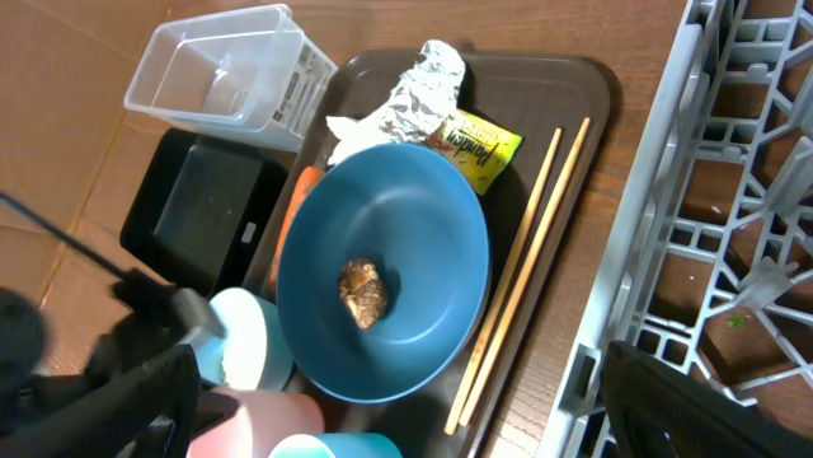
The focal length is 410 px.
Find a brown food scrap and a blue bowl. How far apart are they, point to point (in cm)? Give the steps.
Brown food scrap: at (362, 291), depth ≈ 34.3 cm
Blue bowl: at (390, 210), depth ≈ 37.8 cm
Gap across the image ≈ 7.2 cm
Depth gap = 37.8 - 34.3 = 3.5 cm
Total distance = sqrt(gap across the image^2 + depth gap^2) = sqrt(7.2^2 + 3.5^2) = 8.0 cm
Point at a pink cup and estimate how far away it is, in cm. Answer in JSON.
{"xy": [275, 415], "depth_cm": 31.2}
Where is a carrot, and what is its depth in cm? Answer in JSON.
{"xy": [297, 197], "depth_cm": 42.1}
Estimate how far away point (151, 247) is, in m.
0.607
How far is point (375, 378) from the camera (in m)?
0.322
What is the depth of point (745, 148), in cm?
23.7
